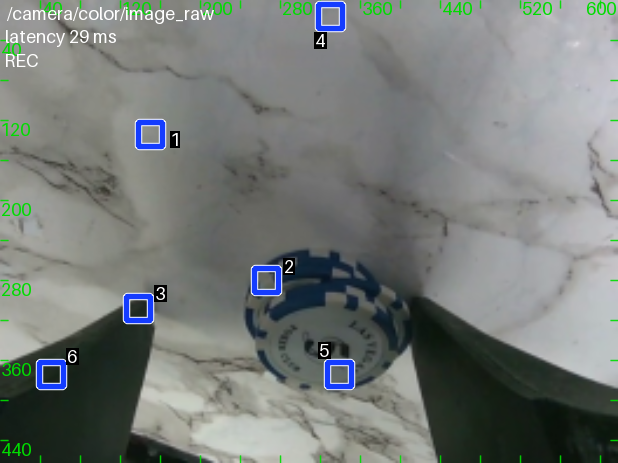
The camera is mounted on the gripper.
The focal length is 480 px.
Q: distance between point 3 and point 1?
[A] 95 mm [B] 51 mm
[B] 51 mm
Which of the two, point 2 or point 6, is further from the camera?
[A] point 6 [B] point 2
[B] point 2
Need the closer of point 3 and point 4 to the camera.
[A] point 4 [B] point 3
[A] point 4
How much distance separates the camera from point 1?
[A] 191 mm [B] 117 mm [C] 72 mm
[B] 117 mm
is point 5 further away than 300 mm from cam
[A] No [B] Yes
[A] No
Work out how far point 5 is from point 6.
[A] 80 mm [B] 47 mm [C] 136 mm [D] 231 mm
[A] 80 mm
